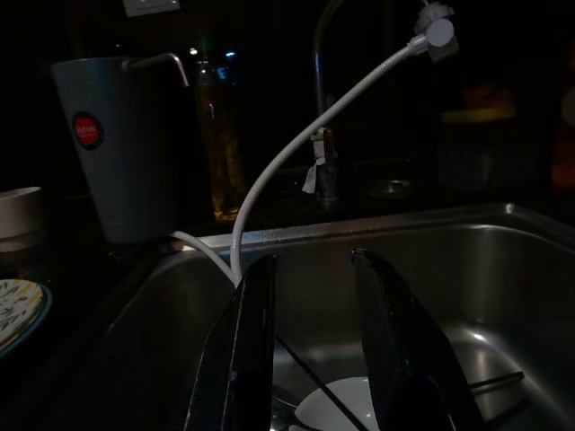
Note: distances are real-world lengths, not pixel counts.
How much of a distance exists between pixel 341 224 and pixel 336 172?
7.5 centimetres

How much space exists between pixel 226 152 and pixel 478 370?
1.501ft

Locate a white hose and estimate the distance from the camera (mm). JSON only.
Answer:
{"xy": [297, 142], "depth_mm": 435}

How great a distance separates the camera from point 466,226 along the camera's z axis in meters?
0.509

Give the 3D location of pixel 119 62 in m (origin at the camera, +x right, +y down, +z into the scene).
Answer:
(-0.202, -0.176, 0.443)

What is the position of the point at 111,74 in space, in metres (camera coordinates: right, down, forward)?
(-0.211, -0.162, 0.441)

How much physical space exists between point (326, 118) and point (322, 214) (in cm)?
15.7

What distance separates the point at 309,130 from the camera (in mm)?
439

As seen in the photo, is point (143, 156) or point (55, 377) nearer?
point (55, 377)

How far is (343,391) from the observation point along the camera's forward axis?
0.449 meters

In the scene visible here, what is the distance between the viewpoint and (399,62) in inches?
16.68

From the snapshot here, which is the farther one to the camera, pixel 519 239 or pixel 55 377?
pixel 519 239

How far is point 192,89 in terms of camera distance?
20.42 inches

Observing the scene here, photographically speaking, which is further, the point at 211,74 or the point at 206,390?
the point at 211,74

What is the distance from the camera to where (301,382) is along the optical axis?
488mm

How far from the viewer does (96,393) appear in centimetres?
31.5

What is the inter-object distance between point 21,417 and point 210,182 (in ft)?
1.170

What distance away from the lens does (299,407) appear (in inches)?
16.96
